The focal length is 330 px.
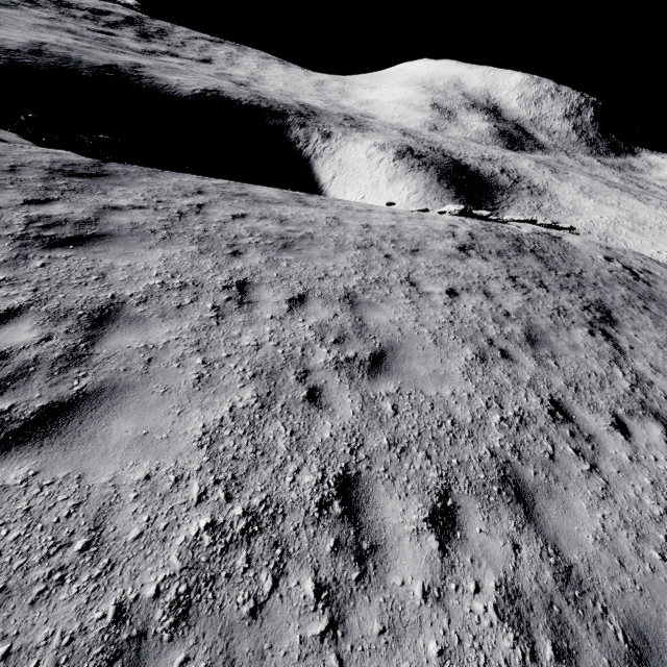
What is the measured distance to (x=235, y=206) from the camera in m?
9.50

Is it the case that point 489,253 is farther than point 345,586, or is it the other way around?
point 489,253

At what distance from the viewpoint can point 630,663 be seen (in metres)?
2.84

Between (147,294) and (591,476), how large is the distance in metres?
6.90

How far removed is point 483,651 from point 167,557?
2630mm

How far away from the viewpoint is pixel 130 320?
4715mm

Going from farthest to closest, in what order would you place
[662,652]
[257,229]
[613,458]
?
[257,229] → [613,458] → [662,652]

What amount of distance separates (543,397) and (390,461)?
3.37 meters

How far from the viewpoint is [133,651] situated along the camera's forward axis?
7.26ft

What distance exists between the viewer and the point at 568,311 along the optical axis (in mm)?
9070

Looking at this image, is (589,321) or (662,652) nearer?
(662,652)

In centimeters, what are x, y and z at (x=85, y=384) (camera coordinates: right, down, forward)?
(-277, 57, 373)

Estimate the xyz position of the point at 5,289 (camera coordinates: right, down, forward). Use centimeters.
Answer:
(-454, -61, 462)

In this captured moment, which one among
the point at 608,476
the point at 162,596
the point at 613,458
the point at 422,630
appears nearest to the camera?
the point at 162,596

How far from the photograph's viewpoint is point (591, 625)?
300 cm

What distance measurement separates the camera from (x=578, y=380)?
6.30m

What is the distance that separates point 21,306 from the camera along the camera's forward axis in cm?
442

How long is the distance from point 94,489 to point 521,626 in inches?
153

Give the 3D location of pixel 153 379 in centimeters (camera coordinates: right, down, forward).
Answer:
(-215, 56, 400)

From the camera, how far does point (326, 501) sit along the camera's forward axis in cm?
332

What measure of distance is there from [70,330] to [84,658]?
11.5ft

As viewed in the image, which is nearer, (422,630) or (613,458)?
(422,630)

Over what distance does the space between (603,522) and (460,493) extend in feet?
5.89
